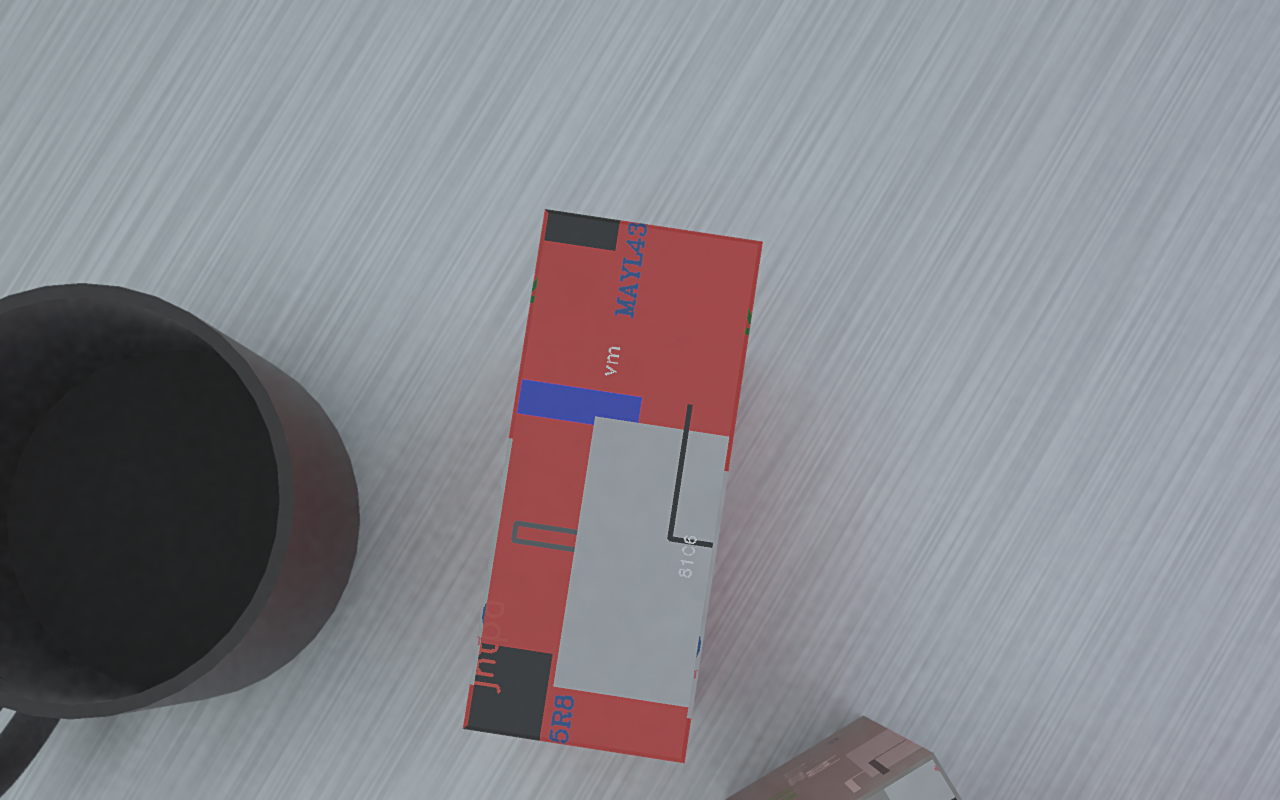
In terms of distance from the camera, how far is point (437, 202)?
2.012ft

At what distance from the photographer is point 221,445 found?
60.5 cm

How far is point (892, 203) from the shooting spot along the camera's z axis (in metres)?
0.612

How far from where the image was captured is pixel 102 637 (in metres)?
0.601

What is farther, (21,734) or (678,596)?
(21,734)

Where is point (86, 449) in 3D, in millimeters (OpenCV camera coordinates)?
(-136, 12, 605)

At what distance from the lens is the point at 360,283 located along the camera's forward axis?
612 mm

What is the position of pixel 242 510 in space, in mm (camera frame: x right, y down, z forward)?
(-97, 27, 603)

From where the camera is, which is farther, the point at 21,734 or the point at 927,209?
the point at 927,209

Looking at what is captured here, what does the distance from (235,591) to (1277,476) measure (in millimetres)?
256

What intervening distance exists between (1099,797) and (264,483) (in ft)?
0.712

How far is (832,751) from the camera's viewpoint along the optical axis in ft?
1.818

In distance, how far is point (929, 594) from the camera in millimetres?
603

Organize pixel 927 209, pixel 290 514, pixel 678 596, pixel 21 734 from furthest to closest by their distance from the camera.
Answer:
pixel 927 209 → pixel 21 734 → pixel 290 514 → pixel 678 596

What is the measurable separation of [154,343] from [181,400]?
0.021 metres

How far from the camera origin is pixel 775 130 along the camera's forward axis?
0.614 m
